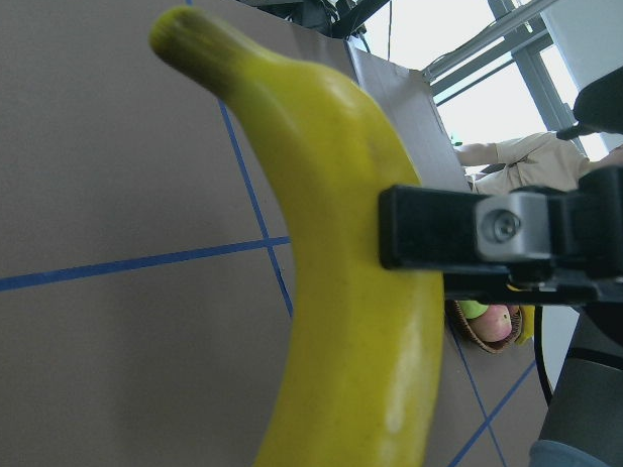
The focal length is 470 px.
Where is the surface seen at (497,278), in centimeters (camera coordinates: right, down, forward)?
(6.9, 1.7, 17.6)

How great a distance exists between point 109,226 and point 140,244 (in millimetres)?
35

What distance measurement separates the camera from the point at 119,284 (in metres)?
0.44

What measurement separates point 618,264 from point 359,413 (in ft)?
0.24

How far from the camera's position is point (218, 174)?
1.906 feet

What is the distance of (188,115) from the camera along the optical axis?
1.902ft

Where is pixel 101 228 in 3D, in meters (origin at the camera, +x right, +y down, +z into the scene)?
(-0.199, -0.005, 0.443)

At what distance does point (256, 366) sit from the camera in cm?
52.0

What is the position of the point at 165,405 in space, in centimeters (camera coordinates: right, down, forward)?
(-13.4, 15.8, 42.7)

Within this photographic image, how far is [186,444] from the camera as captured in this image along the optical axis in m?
0.43

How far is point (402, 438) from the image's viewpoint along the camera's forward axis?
0.12m

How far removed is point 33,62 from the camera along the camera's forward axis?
453 mm

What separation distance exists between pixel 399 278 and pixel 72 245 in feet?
1.23

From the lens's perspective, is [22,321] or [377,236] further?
[22,321]

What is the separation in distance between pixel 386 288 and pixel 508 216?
0.04 m

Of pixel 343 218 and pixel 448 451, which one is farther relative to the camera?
pixel 448 451

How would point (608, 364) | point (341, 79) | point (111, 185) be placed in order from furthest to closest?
point (111, 185) → point (608, 364) → point (341, 79)

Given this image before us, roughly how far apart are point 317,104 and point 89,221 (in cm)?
36.8

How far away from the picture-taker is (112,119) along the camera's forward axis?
19.54 inches

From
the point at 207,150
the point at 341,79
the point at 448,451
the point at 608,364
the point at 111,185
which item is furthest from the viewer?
the point at 448,451

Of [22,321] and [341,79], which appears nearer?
[341,79]

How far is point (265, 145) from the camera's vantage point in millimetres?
140

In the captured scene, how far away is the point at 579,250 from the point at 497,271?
0.066 feet
